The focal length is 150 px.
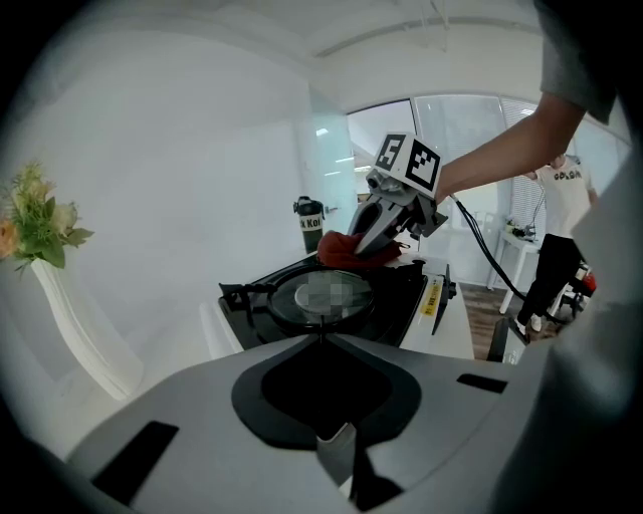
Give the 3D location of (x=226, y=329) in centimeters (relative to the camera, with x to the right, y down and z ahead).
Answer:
(-10.1, 7.6, 13.8)

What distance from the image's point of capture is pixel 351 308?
152 mm

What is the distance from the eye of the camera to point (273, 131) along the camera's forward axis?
0.911m

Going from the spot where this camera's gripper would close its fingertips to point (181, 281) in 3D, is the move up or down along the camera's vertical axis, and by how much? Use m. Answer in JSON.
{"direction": "down", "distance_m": 0.067}

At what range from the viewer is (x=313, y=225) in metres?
0.505

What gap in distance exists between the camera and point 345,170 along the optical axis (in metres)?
1.669

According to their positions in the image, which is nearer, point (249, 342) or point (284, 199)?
point (249, 342)

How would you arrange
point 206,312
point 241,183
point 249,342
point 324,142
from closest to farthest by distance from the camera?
point 249,342 < point 206,312 < point 241,183 < point 324,142

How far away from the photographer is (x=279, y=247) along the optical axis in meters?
1.129

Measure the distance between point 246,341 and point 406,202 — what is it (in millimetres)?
246

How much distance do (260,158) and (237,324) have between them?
111.7 centimetres

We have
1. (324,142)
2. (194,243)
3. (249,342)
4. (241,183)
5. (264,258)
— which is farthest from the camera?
(324,142)

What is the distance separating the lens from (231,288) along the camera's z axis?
0.609ft

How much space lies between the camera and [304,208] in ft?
1.588

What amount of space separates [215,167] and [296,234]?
766 millimetres

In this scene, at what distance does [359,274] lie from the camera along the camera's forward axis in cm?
22.2

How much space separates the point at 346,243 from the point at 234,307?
0.182 m

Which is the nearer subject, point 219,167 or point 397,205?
point 397,205

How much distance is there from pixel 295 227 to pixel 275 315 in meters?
1.148

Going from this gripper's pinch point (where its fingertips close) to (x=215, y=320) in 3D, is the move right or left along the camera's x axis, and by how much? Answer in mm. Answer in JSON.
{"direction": "left", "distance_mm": 134}

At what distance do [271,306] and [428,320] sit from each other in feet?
0.528

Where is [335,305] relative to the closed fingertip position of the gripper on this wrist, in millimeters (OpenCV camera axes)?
(7, -3, 47)

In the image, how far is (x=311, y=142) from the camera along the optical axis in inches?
47.83

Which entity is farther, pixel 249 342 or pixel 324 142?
pixel 324 142

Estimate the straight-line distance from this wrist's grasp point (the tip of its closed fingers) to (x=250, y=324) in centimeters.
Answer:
9.1

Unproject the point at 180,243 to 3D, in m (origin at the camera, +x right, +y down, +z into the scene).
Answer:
(-0.718, -0.078, 0.609)

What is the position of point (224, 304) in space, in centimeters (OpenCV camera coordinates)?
(-12.9, 6.2, 17.9)
